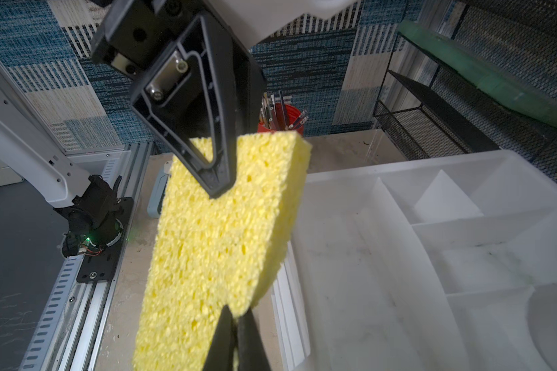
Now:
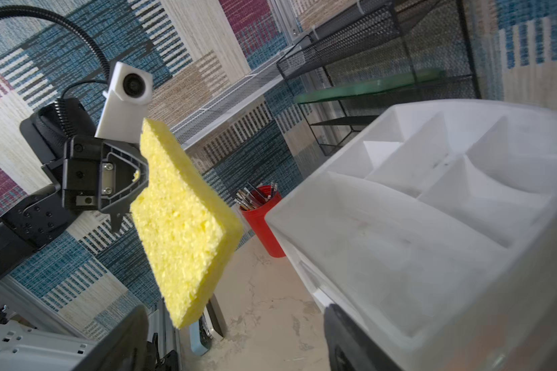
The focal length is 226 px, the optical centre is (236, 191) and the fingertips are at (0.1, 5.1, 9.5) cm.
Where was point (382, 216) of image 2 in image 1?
[390, 262]
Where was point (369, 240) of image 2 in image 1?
[360, 271]
